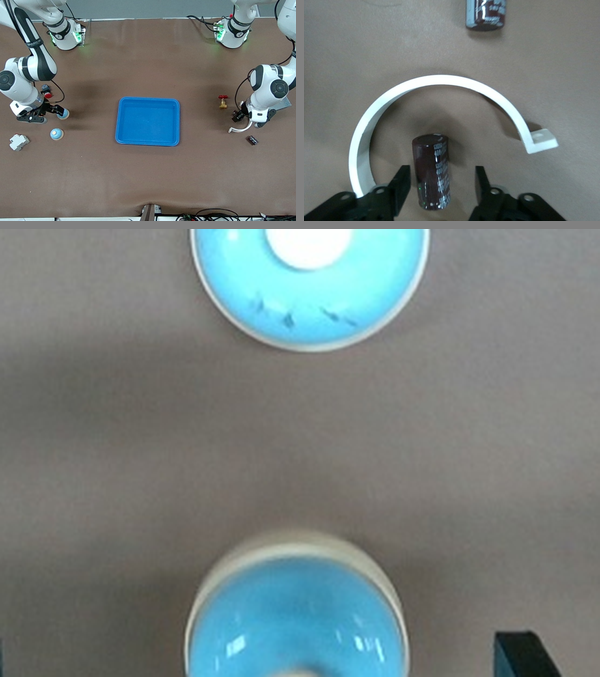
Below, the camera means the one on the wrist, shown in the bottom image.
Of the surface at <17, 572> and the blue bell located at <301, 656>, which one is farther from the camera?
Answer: surface at <17, 572>
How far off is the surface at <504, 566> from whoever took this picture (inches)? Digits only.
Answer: 9.5
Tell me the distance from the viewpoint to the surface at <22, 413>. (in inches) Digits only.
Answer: 9.3
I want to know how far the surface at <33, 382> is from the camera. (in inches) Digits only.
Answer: 9.2
